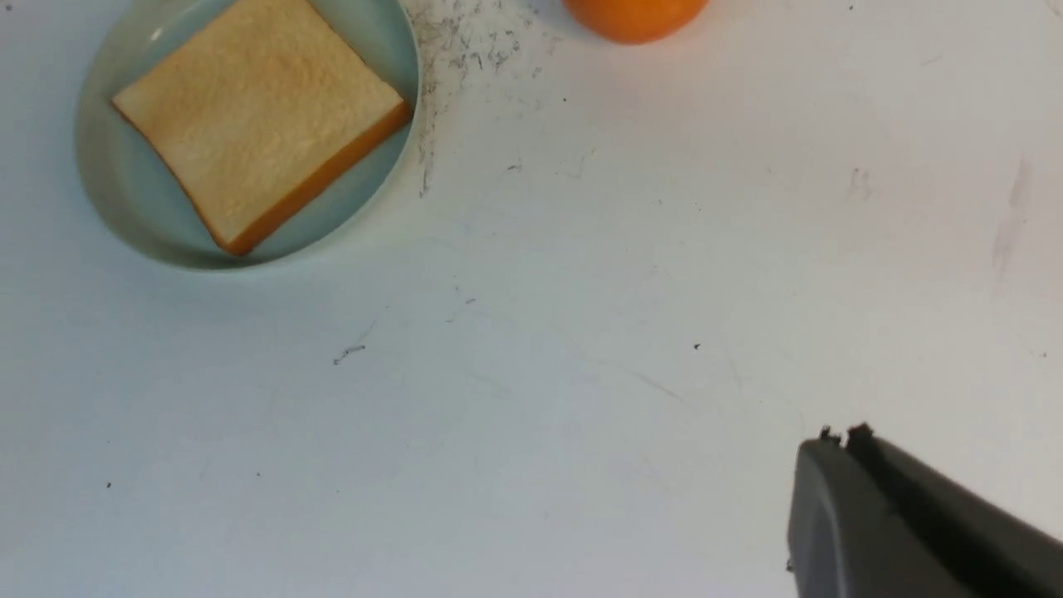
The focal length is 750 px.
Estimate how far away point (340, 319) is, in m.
0.377
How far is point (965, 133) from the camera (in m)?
0.350
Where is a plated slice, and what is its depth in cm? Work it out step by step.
Pixel: (260, 109)
Edge pixels: (177, 177), (344, 41)
Size in the image = sqrt((344 - 177)^2 + (177 - 41)^2) = 215 px
Real size: about 10.6 cm
Depth = focal length * real size / size in the image = 750 * 10.6 / 215 = 37.0 cm
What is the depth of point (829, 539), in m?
0.085
